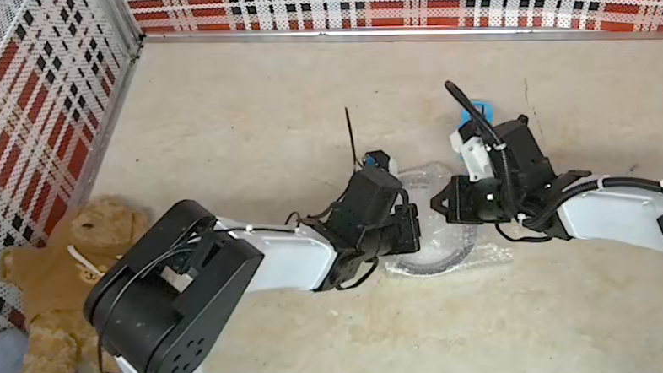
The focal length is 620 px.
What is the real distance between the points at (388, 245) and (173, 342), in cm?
39.6
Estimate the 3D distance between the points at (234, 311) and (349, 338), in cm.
38.4
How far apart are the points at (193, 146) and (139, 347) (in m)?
0.64
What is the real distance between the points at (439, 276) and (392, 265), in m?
0.07
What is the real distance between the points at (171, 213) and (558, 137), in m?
0.73
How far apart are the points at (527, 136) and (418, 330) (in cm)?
32.5
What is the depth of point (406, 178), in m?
1.00
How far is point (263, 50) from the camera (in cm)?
123.8
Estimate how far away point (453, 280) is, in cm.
91.1
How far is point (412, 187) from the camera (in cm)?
98.8
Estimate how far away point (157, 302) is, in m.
0.49
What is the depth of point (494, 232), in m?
0.85
